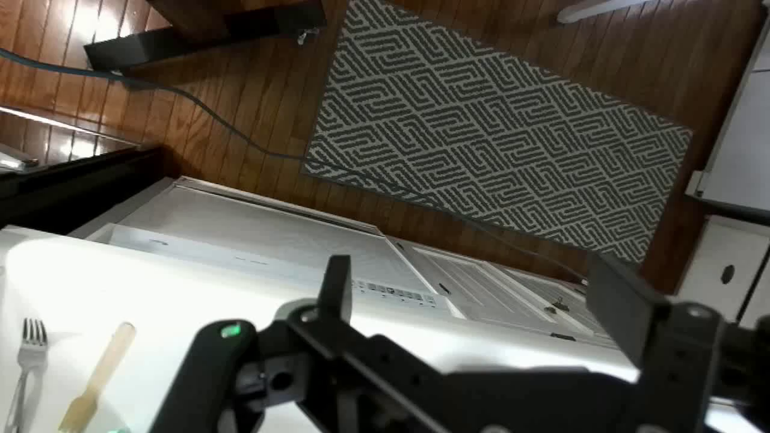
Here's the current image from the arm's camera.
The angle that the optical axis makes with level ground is 71°.
